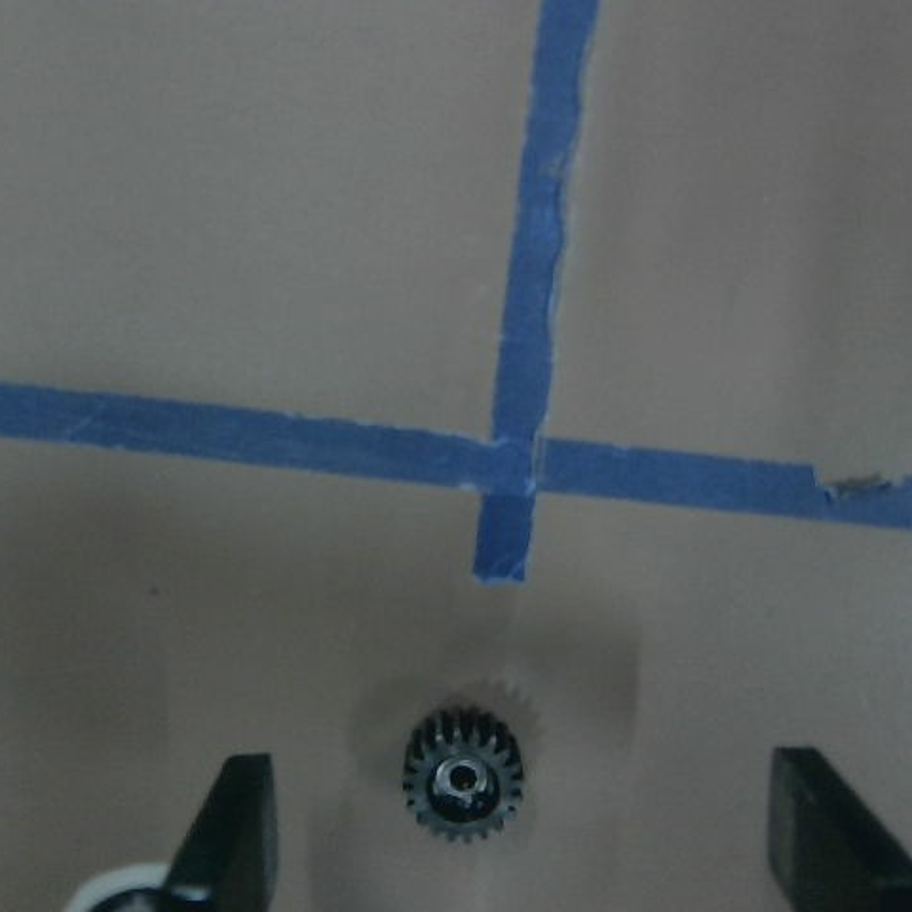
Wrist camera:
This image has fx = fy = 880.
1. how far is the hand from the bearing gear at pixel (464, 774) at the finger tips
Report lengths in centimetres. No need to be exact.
My estimate: 1 cm.
